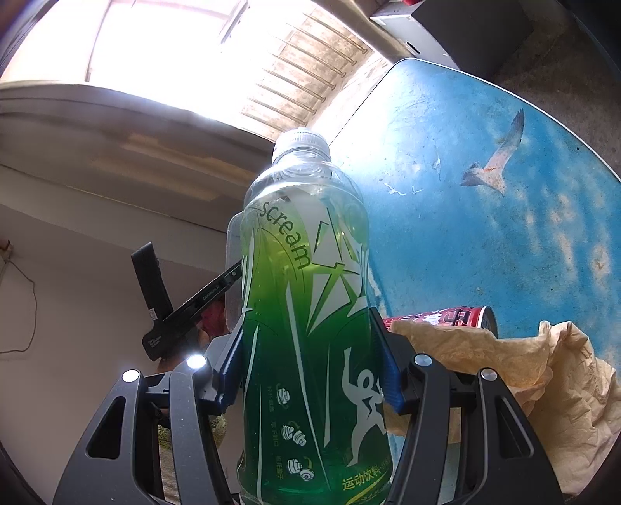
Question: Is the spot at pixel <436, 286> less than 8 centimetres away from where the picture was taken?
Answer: no

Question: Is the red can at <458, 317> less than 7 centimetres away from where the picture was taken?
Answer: no

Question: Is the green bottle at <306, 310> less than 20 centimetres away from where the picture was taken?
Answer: yes

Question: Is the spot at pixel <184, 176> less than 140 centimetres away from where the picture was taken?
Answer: yes

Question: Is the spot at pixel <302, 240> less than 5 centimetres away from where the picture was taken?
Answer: no

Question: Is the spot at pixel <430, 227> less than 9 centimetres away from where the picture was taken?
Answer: no

